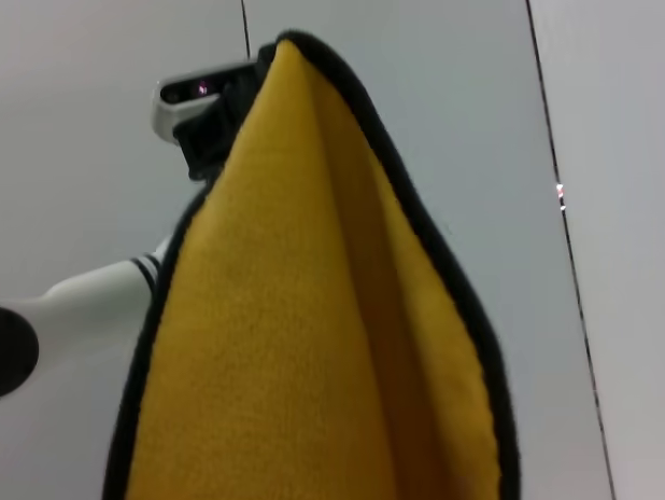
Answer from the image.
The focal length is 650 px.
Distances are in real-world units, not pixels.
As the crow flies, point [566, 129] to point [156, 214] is 51.6 centimeters.
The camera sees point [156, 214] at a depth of 78.5 centimeters.
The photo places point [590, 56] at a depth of 74.3 centimeters.
